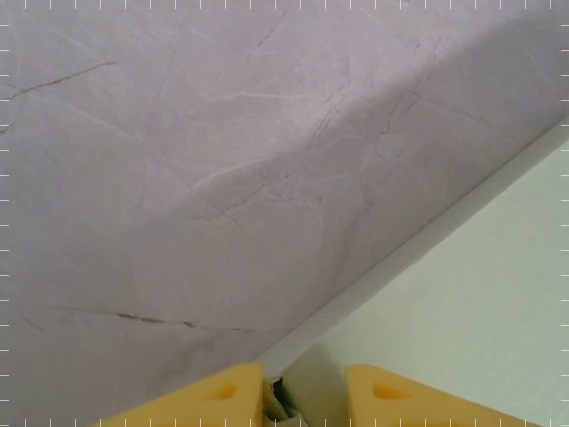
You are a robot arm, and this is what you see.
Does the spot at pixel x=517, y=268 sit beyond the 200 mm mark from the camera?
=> no
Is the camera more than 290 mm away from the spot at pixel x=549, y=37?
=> no
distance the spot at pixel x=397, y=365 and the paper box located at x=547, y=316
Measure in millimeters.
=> 39
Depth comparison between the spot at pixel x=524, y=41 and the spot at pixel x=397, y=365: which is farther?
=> spot at pixel x=524, y=41
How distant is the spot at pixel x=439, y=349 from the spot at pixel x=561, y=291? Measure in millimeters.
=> 35
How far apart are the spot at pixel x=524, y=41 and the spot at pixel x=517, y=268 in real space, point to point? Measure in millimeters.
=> 107
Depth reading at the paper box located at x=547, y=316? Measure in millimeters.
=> 112
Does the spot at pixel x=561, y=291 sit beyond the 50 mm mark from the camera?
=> yes
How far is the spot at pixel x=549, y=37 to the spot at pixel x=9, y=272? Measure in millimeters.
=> 189
